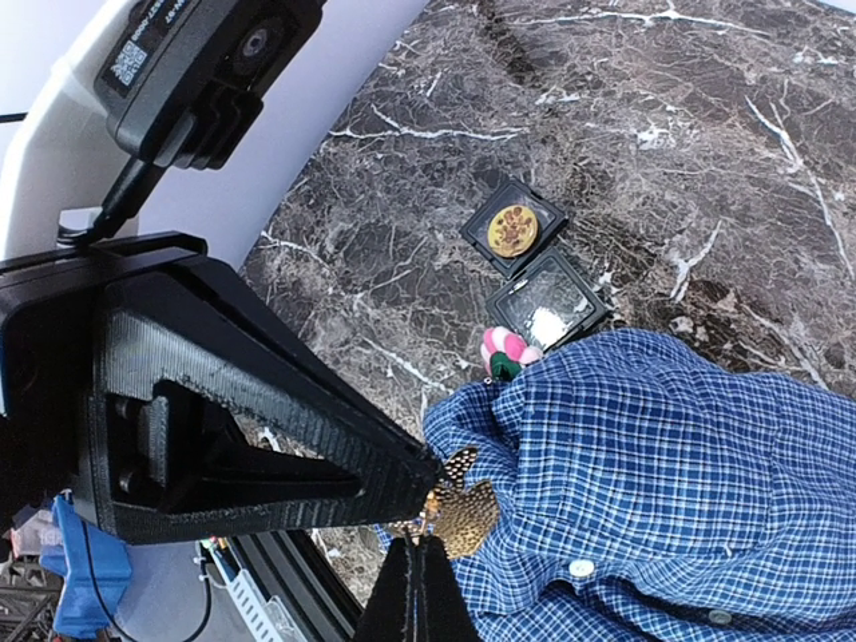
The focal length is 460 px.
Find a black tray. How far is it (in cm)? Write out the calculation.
Pixel: (512, 193)
Edge pixels: (485, 258), (539, 196)
Size in the image = sqrt((539 - 485)^2 + (258 - 196)^2) = 82 px
Physical size: about 6.7 cm
Depth = focal length * physical size / size in the image = 460 * 6.7 / 82 = 37.6 cm
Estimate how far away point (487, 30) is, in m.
0.46
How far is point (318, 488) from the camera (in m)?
0.10
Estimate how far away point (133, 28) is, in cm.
6.4
